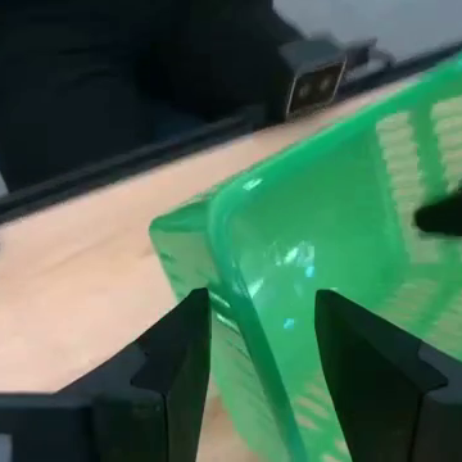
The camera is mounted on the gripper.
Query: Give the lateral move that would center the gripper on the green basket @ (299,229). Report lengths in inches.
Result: Right 0.7 inches
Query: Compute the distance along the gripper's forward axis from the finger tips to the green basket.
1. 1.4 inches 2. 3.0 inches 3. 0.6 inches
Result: 2
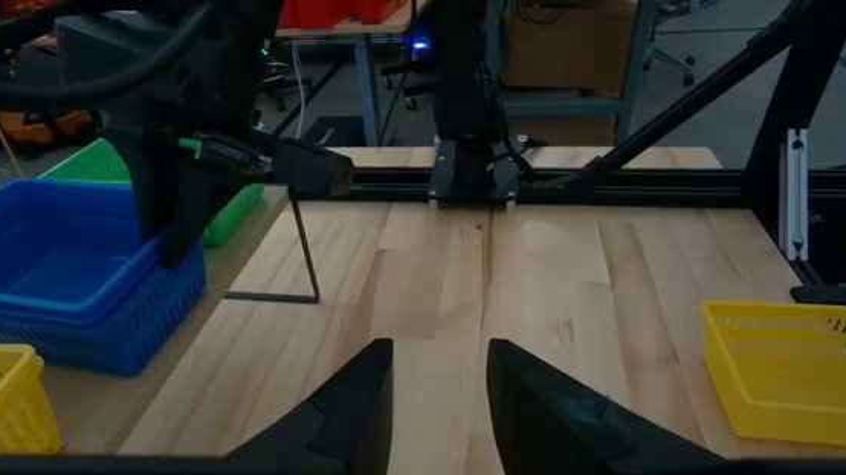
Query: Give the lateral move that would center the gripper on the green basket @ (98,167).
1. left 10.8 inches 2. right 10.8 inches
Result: 1
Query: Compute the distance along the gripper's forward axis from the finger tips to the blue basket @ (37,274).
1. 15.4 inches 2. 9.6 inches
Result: 2
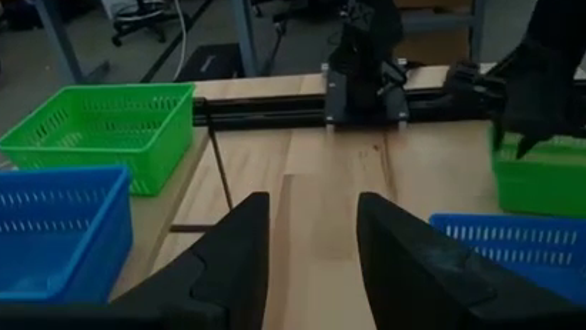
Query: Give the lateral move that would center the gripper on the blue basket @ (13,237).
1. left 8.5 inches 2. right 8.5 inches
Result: 1
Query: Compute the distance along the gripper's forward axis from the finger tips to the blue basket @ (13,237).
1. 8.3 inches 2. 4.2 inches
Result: 1
